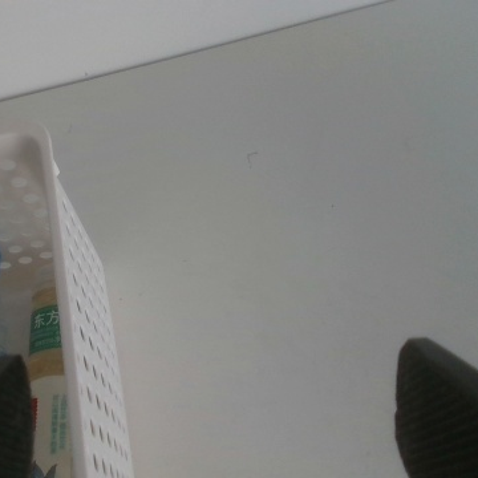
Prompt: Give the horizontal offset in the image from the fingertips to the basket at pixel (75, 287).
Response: 0.063 m to the left.

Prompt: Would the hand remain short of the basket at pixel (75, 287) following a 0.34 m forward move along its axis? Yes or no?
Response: No.

